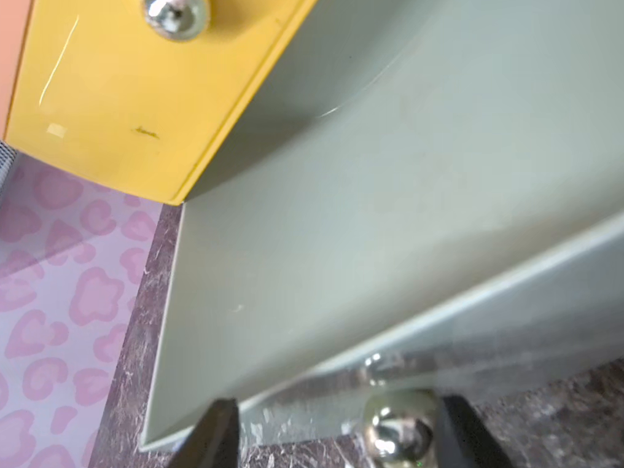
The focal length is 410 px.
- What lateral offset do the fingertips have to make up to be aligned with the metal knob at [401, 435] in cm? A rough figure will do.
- Right: 2 centimetres.
